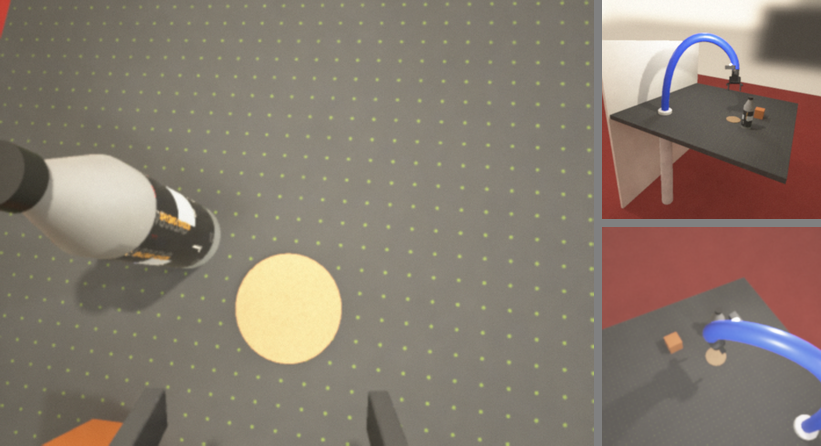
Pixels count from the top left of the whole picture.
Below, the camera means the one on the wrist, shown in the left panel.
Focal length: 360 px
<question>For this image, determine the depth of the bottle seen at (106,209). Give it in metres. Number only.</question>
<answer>0.193</answer>
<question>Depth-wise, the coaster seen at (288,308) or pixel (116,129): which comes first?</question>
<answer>coaster seen at (288,308)</answer>
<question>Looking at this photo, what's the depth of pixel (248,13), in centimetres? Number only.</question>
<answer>37.9</answer>
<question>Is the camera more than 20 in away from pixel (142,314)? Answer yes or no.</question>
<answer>No</answer>
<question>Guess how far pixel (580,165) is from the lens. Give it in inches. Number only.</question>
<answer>12.1</answer>
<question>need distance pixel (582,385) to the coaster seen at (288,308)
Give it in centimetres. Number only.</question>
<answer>23.7</answer>
